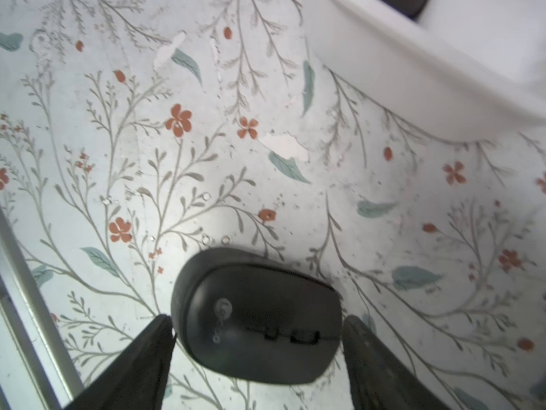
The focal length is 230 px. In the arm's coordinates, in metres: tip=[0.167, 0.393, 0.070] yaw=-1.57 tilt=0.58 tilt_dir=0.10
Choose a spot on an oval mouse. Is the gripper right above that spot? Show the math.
Oval mouse: pixel (251, 293)
Going straight down, the gripper lands at: (261, 311)
Offset right in the picture: about -0.005 m
Offset up in the picture: about 0.008 m
Picture right, in the arm's axes = (cos(yaw), sin(yaw)) = (cos(-1.57), sin(-1.57)) = (0.001, -1.000)
Picture up, in the arm's axes = (-sin(yaw), cos(yaw)) = (1.000, 0.001)
Move = offset right * picture right + offset up * picture up = -0.005 * (0.001, -1.000) + 0.008 * (1.000, 0.001) = (0.008, 0.005) m
Goal = tip + move = (0.167, 0.393) + (0.008, 0.005) = (0.175, 0.398) m
Length of the move = sqrt(0.008^2 + 0.005^2) = 0.009 m
Lined up (within 0.02 m)? 0.009 < 0.02, so yes
